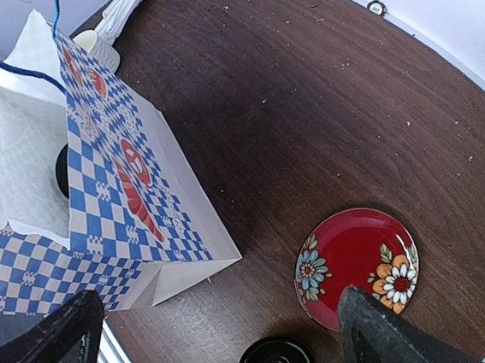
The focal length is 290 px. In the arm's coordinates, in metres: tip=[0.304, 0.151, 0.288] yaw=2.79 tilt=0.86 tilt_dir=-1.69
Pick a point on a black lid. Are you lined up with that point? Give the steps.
Black lid: at (271, 349)
Going straight down, the gripper lands at: (279, 284)
Gap right in the picture: about -0.008 m
Gap up in the picture: about -0.079 m
Picture right, in the arm's axes = (cos(yaw), sin(yaw)) = (cos(2.79), sin(2.79)) = (-0.939, 0.344)
Picture up, in the arm's axes = (-sin(yaw), cos(yaw)) = (-0.344, -0.939)
Move = gap right * picture right + gap up * picture up = -0.008 * (-0.939, 0.344) + (-0.079) * (-0.344, -0.939) = (0.035, 0.071) m
Goal = tip + move = (0.304, 0.151) + (0.035, 0.071) = (0.339, 0.222) m
Distance to move = sqrt(0.035^2 + 0.071^2) = 0.079 m
Lined up (within 0.02 m)? 0.079 >= 0.02, so no
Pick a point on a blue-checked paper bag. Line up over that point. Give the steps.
Blue-checked paper bag: at (138, 235)
Going straight down, the gripper lands at: (279, 284)
Gap right in the picture: about -0.071 m
Gap up in the picture: about 0.039 m
Picture right, in the arm's axes = (cos(yaw), sin(yaw)) = (cos(2.79), sin(2.79)) = (-0.939, 0.344)
Picture up, in the arm's axes = (-sin(yaw), cos(yaw)) = (-0.344, -0.939)
Move = gap right * picture right + gap up * picture up = -0.071 * (-0.939, 0.344) + 0.039 * (-0.344, -0.939) = (0.053, -0.061) m
Goal = tip + move = (0.304, 0.151) + (0.053, -0.061) = (0.357, 0.090) m
Distance to move = sqrt(0.053^2 + (-0.061)^2) = 0.081 m
Lined up already (within 0.02 m)? 0.081 >= 0.02, so no
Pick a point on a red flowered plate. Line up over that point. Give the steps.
Red flowered plate: at (360, 248)
Going straight down, the gripper lands at: (279, 284)
Gap right in the picture: about 0.107 m
Gap up in the picture: about 0.035 m
Picture right, in the arm's axes = (cos(yaw), sin(yaw)) = (cos(2.79), sin(2.79)) = (-0.939, 0.344)
Picture up, in the arm's axes = (-sin(yaw), cos(yaw)) = (-0.344, -0.939)
Move = gap right * picture right + gap up * picture up = 0.107 * (-0.939, 0.344) + 0.035 * (-0.344, -0.939) = (-0.113, 0.004) m
Goal = tip + move = (0.304, 0.151) + (-0.113, 0.004) = (0.191, 0.155) m
Distance to move = sqrt((-0.113)^2 + 0.004^2) = 0.113 m
Lined up already (within 0.02 m)? 0.113 >= 0.02, so no
